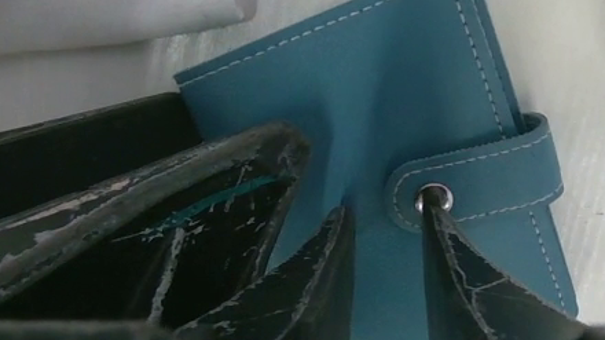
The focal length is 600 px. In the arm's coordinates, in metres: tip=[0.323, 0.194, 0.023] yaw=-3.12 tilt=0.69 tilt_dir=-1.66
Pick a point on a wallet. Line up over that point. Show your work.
Wallet: at (381, 73)
Spot straight below the gripper: (385, 213)
Offset right in the image ≈ 0.000 m
Offset up in the image ≈ 0.035 m
Image right, in the arm's axes = (cos(yaw), sin(yaw)) = (cos(-3.12), sin(-3.12)) = (-1.000, -0.022)
Image up, in the arm's axes = (-sin(yaw), cos(yaw)) = (0.022, -1.000)
Move = offset right × image right + offset up × image up = 0.000 × (-1.000, -0.022) + 0.035 × (0.022, -1.000) = (0.001, -0.035) m
Goal = tip + move = (0.323, 0.194) + (0.001, -0.035) = (0.324, 0.159) m
Distance to move = √(0.001² + (-0.035)²) = 0.035 m
Lined up before moving (within 0.02 m)? 0.035 ≥ 0.02, so no
